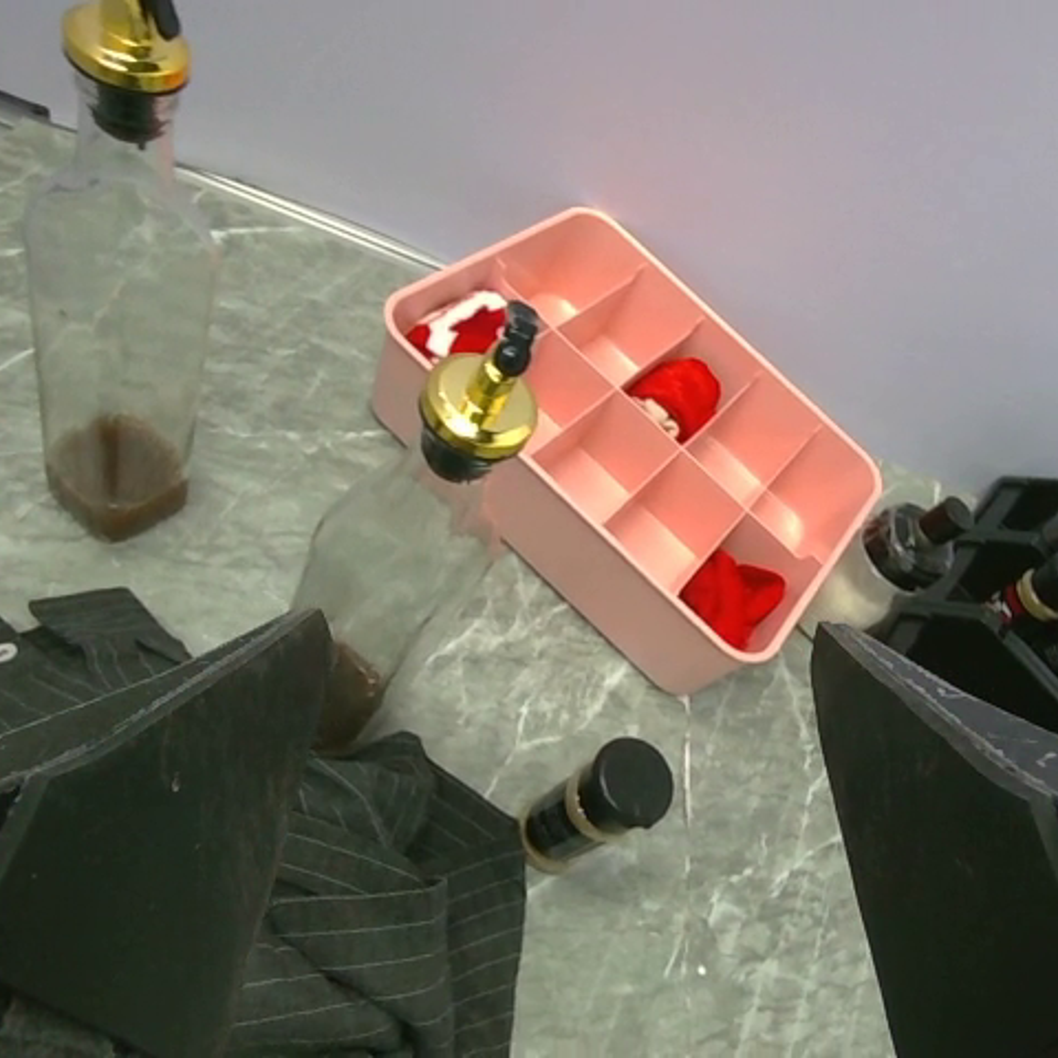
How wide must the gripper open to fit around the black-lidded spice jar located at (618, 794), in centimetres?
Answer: 3.5cm.
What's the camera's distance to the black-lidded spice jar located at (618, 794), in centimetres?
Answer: 37.9cm.
